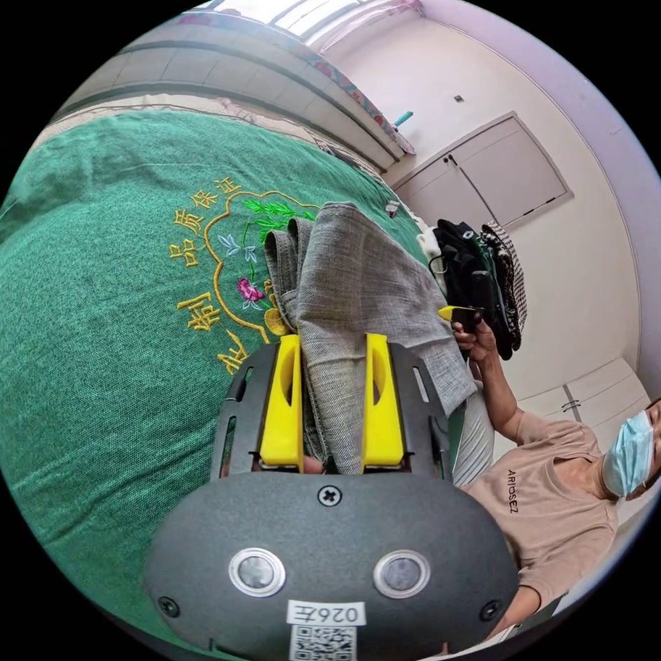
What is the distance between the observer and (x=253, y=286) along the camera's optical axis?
17.6 centimetres

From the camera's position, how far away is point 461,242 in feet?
2.032

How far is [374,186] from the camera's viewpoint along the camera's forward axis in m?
0.607

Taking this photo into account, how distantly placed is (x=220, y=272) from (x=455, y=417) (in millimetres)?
494

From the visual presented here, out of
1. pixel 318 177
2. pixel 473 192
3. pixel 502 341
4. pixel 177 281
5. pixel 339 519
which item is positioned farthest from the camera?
pixel 473 192

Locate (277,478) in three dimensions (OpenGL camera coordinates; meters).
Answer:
(-0.015, -0.041, -0.047)

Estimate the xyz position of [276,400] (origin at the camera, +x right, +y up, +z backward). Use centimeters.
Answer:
(-2.2, -2.8, -7.9)

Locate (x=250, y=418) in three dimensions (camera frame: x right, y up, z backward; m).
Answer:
(-0.031, -0.034, -0.072)

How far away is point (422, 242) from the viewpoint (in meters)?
0.723

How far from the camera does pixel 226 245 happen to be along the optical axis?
0.563ft

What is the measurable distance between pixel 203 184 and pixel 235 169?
0.217 feet

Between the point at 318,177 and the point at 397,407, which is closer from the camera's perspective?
the point at 397,407

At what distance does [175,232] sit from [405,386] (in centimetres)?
21.1

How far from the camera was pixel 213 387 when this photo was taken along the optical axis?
12.1 cm

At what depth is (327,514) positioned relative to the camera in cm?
3.9

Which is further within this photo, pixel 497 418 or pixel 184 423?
pixel 497 418

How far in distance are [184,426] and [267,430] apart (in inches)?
2.93

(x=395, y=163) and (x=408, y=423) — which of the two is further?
(x=395, y=163)

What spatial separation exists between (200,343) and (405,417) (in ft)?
0.443

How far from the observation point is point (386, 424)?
0.070 meters

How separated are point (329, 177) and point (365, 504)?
523 millimetres

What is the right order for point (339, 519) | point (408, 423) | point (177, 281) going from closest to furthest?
point (339, 519) → point (408, 423) → point (177, 281)

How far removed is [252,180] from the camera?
0.746ft
